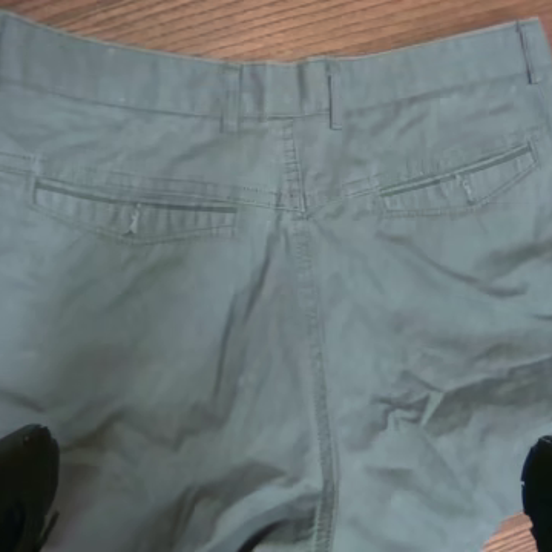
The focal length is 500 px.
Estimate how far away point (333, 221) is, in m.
0.364
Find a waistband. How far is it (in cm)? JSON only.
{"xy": [25, 54], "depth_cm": 33.0}
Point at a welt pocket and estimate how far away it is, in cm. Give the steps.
Location: (468, 184)
Edges: (455, 168), (467, 208)
Size in the image = sqrt((467 - 455)^2 + (208 - 168)^2) = 42 px
Actual size: about 3.2 cm
Depth = focal length * actual size / size in the image = 500 * 3.2 / 42 = 38.1 cm
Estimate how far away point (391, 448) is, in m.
0.361
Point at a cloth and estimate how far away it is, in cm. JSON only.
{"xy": [281, 273], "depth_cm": 35.4}
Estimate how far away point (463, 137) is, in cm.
38.9
